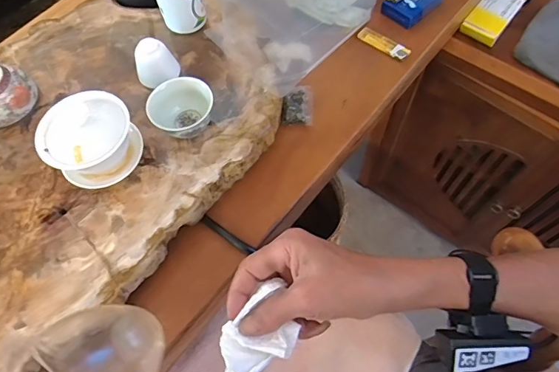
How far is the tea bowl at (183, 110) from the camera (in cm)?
49.1
